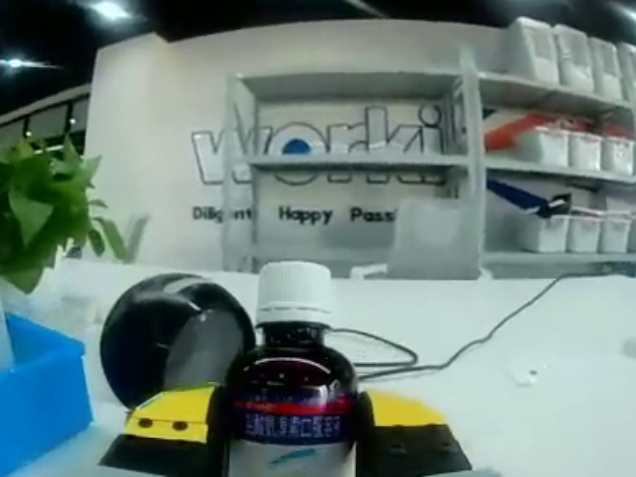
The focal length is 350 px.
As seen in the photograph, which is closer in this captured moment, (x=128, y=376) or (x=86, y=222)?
(x=128, y=376)

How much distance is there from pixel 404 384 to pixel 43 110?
15.718 feet

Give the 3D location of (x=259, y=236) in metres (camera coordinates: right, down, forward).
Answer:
(-0.439, -0.014, 2.600)

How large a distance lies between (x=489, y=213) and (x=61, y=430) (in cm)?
260.8

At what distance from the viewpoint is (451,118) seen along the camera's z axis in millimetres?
2331

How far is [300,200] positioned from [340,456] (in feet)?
8.20

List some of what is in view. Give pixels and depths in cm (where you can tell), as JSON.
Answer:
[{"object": "green plant", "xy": [30, 197], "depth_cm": 35.3}, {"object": "black cable", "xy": [530, 304]}, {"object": "medicine bottle", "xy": [290, 412], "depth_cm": 9.4}, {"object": "round black scanner", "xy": [171, 333], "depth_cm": 15.2}]

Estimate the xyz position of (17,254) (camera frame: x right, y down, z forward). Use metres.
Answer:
(-0.383, 0.019, 0.321)

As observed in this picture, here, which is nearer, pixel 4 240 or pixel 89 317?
pixel 4 240

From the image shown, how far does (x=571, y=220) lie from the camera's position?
1.77m

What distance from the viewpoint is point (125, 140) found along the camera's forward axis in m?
2.51

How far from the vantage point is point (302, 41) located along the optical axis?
2.51 m

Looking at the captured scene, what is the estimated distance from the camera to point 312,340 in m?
0.11

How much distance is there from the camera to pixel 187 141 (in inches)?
103.59

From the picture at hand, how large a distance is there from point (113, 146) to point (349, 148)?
1981 millimetres

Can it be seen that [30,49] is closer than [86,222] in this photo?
No

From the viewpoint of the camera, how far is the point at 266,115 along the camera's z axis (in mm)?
2556

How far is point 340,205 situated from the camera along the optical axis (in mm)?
2543
